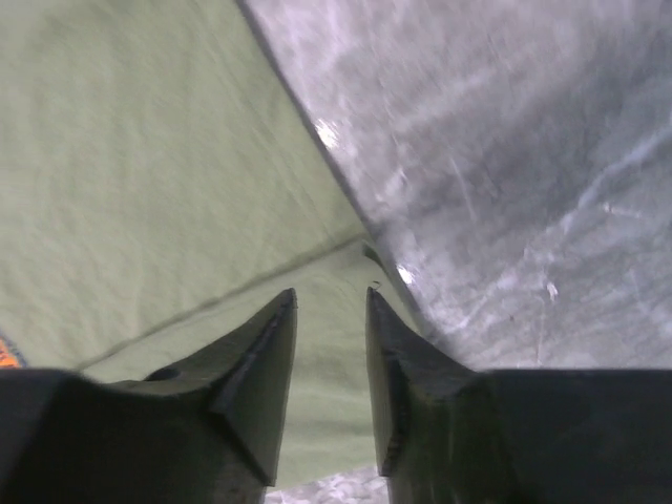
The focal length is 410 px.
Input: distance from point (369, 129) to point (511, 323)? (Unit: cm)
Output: Approximately 10.9 cm
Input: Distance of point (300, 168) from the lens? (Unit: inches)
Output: Approximately 7.3 in
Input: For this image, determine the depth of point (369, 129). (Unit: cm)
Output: Approximately 17.4 cm
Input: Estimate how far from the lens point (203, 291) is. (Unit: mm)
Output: Approximately 218 mm
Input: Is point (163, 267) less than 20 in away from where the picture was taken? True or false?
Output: True
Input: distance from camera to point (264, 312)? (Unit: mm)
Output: Approximately 120 mm
